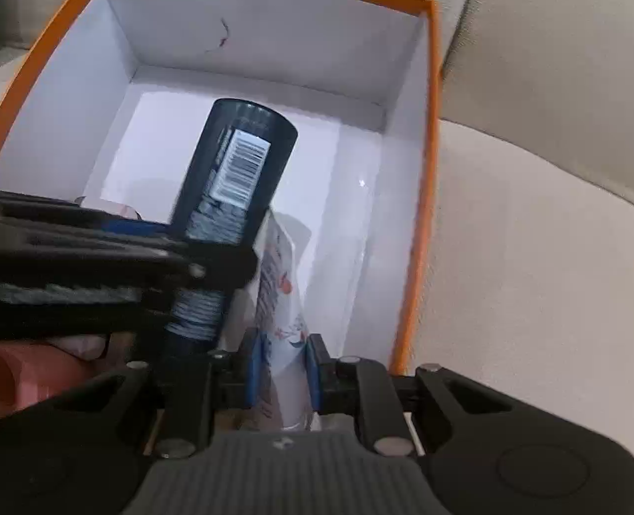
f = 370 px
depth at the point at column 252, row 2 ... 187 mm
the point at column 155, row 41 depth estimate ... 225 mm
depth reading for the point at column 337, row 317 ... 226 mm
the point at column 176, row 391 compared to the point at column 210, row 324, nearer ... The point at column 176, row 391
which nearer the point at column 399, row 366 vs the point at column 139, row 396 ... The point at column 139, row 396
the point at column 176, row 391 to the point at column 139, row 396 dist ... 9 mm
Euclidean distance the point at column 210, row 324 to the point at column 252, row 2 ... 186 mm
